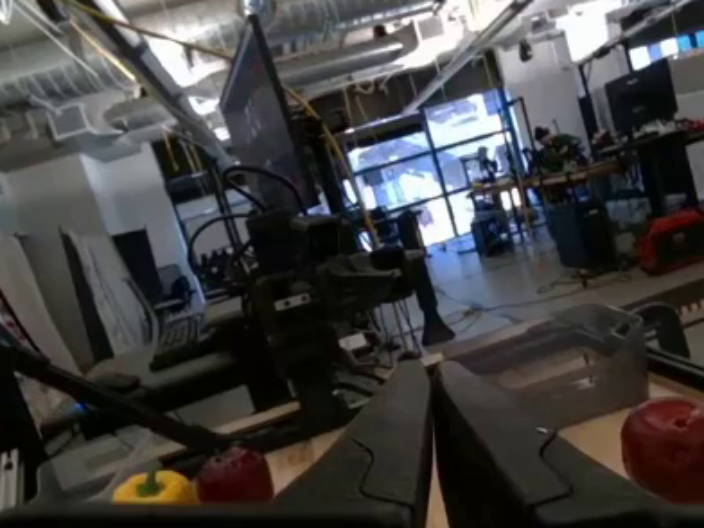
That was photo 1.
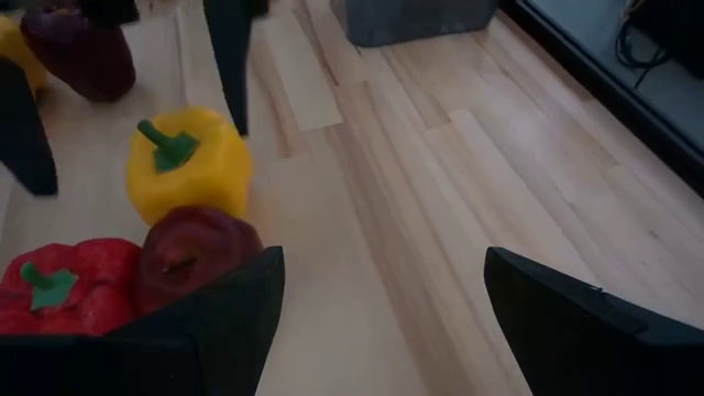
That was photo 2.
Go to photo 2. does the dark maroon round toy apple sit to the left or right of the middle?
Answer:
left
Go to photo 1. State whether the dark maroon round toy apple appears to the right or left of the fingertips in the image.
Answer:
right
